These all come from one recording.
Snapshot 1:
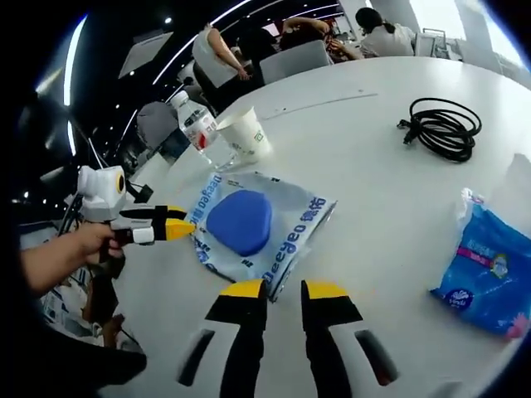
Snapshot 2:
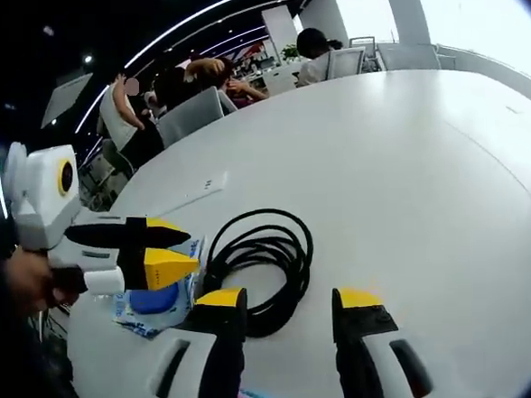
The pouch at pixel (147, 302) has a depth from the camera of 196 mm.
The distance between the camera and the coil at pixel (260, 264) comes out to 194 mm.
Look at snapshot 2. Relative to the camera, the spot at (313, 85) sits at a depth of 735 mm.
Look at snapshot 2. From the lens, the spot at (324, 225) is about 199 mm away.
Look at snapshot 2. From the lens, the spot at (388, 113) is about 327 mm away.
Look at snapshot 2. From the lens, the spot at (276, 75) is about 2311 mm away.
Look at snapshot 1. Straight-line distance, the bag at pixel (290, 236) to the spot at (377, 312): 107 mm.
